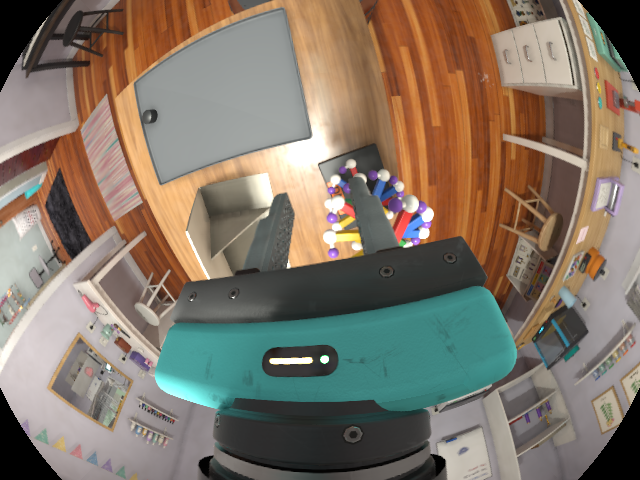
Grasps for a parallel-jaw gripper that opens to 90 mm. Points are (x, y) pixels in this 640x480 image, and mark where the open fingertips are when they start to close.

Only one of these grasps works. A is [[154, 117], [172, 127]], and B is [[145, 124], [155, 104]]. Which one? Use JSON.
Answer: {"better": "B", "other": "finger_hits_object"}

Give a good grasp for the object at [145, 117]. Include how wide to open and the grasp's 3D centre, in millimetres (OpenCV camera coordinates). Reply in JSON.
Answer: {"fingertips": [[151, 126], [152, 105]], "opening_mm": 58, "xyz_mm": [-424, -313, 351]}

